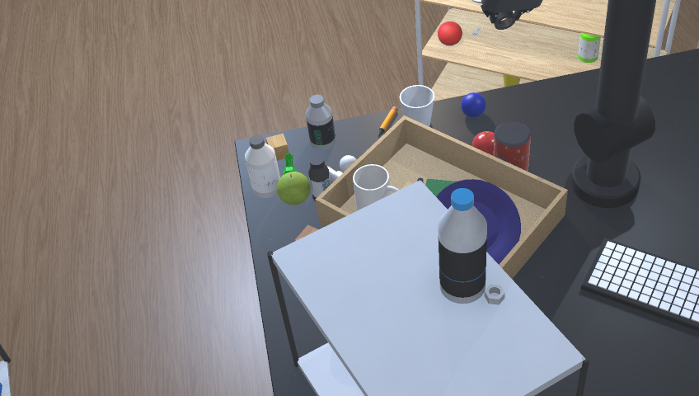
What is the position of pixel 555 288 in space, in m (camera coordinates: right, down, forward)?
(0.390, 0.171, 1.713)

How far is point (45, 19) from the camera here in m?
3.801

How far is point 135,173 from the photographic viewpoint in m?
3.110

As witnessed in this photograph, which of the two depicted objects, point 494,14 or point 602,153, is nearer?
point 602,153

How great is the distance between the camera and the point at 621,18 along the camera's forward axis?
5.065 feet

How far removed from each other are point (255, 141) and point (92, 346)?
109.4cm

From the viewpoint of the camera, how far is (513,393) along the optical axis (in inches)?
47.70

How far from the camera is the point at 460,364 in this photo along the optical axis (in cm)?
125.0

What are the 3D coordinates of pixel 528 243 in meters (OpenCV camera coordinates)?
(0.342, 0.087, 1.727)

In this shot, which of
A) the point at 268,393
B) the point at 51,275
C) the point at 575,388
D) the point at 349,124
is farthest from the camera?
the point at 51,275

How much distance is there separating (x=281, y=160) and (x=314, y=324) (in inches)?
17.97

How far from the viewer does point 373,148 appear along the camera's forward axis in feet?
6.268

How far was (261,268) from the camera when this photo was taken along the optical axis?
1812mm

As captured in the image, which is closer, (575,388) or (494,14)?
(575,388)

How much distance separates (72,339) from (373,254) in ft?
5.088

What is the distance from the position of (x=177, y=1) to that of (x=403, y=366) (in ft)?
9.416

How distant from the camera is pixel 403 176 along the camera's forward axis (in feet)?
6.388

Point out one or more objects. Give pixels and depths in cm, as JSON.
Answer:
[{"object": "mug", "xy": [368, 181], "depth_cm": 188.7}, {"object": "block", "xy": [279, 145], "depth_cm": 199.4}]
